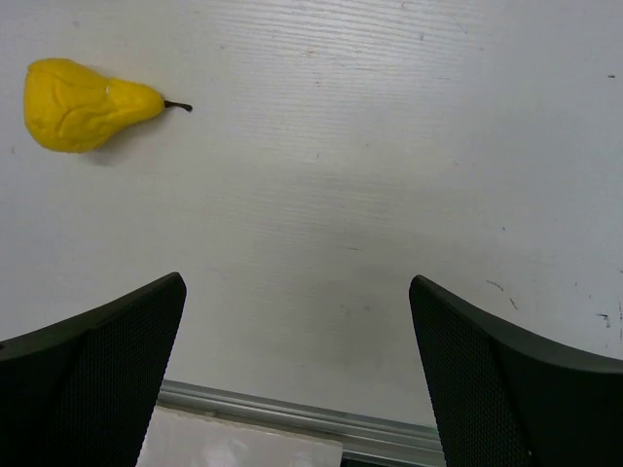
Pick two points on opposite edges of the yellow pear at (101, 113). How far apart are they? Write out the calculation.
Actual size ≈ 5.4 cm
Edge pixels: (89, 150), (113, 78)
Size in pixels = sqrt((113 - 89)^2 + (150 - 78)^2) = 76 px
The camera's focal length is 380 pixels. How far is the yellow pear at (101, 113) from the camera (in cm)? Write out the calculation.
Depth = focal length * actual size / size in pixels = 380 * 5.4 / 76 = 27.0 cm
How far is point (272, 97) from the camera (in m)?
0.279
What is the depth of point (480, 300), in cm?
29.9
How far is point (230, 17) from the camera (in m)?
0.268
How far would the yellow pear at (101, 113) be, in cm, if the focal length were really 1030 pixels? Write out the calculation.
Depth = focal length * actual size / size in pixels = 1030 * 5.4 / 76 = 73.2 cm
